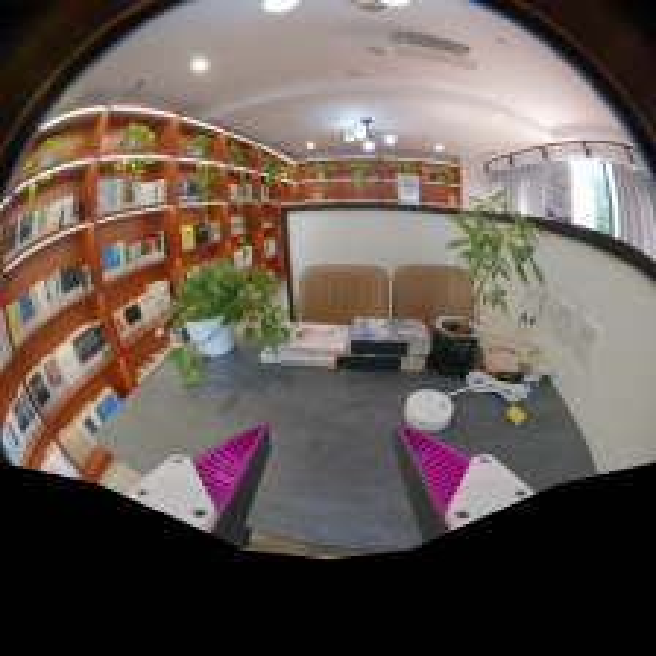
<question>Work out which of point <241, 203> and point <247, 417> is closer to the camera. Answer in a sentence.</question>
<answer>Looking at point <241, 203> and point <247, 417>, the camera sits closer to point <247, 417>.</answer>
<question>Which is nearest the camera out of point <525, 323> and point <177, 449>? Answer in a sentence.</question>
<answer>Of point <525, 323> and point <177, 449>, the shallower in depth is point <177, 449>.</answer>
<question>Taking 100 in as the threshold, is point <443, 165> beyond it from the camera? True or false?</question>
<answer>true</answer>
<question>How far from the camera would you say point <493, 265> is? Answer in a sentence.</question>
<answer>The range from the camera to point <493, 265> is 19.7 in.</answer>
